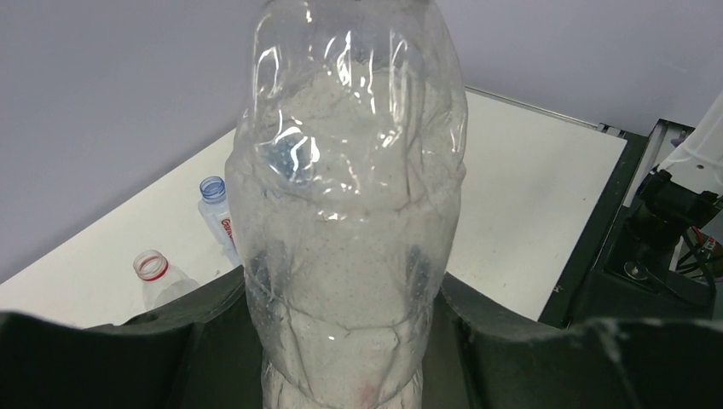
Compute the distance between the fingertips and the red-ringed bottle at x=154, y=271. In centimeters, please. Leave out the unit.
32.7

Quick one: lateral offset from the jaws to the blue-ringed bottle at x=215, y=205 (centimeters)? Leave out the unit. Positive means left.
17.3

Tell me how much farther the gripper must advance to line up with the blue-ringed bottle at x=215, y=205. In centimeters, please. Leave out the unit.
20.3

